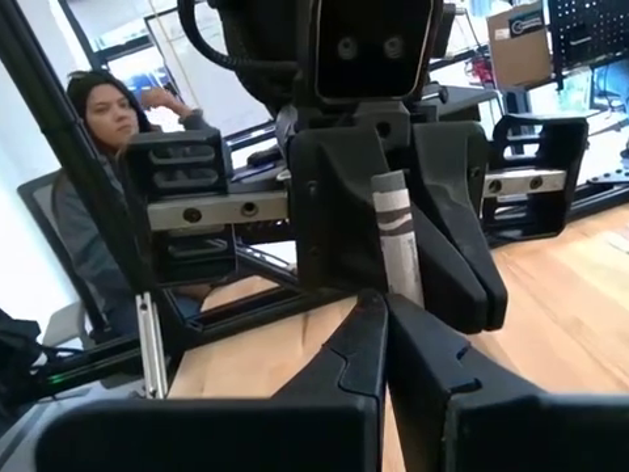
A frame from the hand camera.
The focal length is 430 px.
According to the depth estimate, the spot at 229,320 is 65.7 cm from the camera.
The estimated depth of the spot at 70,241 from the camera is 135.6 cm.
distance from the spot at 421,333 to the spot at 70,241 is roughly 149.0 cm
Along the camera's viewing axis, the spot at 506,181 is 17.3 cm out.
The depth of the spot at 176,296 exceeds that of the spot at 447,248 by 54.1 cm.
